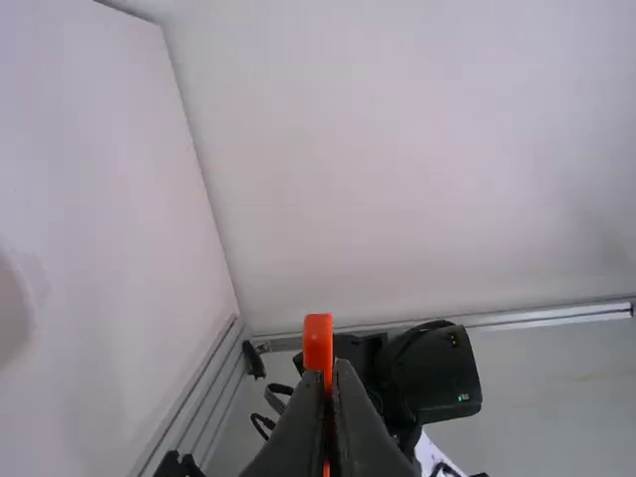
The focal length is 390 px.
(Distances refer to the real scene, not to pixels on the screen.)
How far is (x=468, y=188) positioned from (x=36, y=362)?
808 millimetres

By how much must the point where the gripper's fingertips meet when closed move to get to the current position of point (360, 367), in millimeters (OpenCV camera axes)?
(25, 60, 199)

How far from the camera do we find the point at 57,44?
20.83 inches

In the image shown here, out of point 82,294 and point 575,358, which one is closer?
point 82,294

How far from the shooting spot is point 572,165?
818mm

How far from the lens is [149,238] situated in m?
0.68

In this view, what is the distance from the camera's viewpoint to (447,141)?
2.710 ft

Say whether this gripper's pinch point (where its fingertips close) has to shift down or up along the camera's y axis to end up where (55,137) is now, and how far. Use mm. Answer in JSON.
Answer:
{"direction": "up", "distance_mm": 171}

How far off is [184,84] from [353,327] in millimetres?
700

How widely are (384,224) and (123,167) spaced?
1.791 feet

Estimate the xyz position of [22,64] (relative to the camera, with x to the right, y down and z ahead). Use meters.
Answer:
(-0.373, -0.218, 0.471)

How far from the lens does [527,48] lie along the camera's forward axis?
751 mm

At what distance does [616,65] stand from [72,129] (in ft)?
3.16

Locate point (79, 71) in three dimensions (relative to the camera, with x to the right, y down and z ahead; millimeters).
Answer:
(-363, -252, 565)

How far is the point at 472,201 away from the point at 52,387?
0.81 metres

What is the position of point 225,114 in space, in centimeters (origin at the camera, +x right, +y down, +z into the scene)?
(-22.7, -28.6, 86.7)

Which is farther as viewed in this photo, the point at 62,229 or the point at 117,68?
the point at 117,68

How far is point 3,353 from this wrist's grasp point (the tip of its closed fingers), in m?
0.46

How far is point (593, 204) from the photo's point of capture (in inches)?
33.07

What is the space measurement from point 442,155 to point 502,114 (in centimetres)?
14.2

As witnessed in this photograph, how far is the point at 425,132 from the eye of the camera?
2.705 ft

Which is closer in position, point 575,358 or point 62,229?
point 62,229

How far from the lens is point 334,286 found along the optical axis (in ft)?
3.20

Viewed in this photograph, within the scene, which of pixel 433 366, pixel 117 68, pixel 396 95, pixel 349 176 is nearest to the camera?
pixel 433 366

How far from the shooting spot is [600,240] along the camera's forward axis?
86.3cm

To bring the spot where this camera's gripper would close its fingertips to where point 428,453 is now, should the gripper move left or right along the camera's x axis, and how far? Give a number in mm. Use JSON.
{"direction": "right", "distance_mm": 97}

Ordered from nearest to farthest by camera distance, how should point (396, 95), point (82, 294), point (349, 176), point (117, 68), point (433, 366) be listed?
point (433, 366) → point (82, 294) → point (117, 68) → point (396, 95) → point (349, 176)
